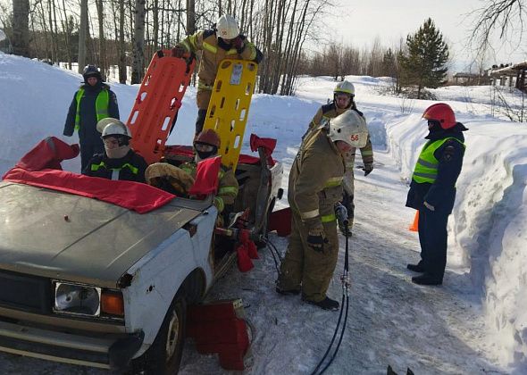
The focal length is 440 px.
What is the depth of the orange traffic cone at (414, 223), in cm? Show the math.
Edge pixels: (416, 210), (415, 232)
Actual size ≈ 32.8 cm
Apparent size = √((416 − 415)² + (232 − 210)²) = 22 px
Distance from the camera = focal length × actual size / apparent size = 440 × 32.8 / 22 = 656.0 cm
